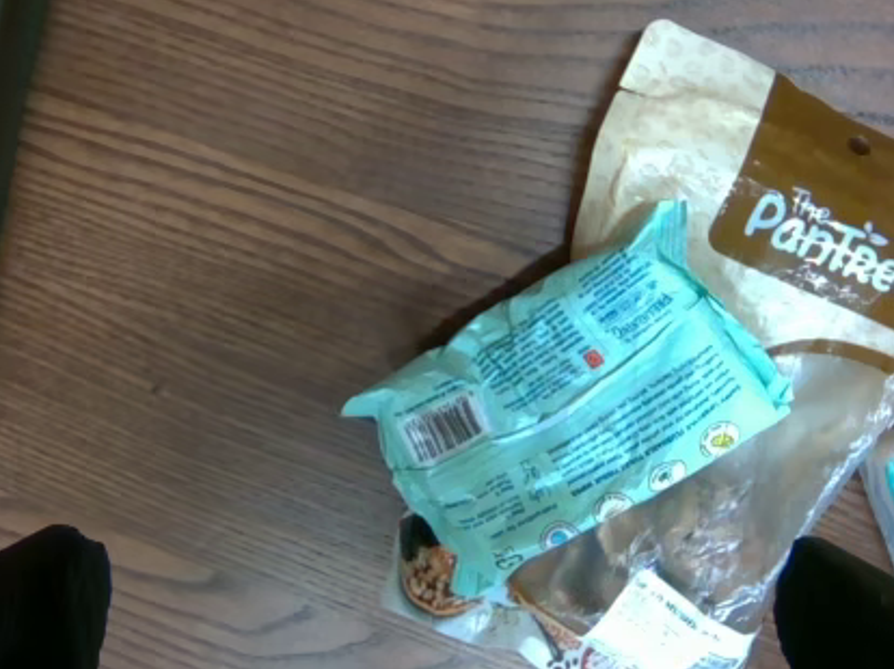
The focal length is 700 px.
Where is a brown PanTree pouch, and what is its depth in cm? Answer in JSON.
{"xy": [856, 251], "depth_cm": 20.6}
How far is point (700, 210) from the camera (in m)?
0.217
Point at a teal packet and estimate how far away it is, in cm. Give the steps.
Location: (601, 383)
Endpoints: (409, 502), (723, 311)
Apparent size = √((723 - 409)² + (502 - 311)²) = 368 px
Actual size ≈ 11.5 cm
Distance = focal length · actual size / apparent size = 700 · 11.5 / 368 = 21.9 cm
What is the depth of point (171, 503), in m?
0.286
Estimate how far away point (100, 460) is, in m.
0.287
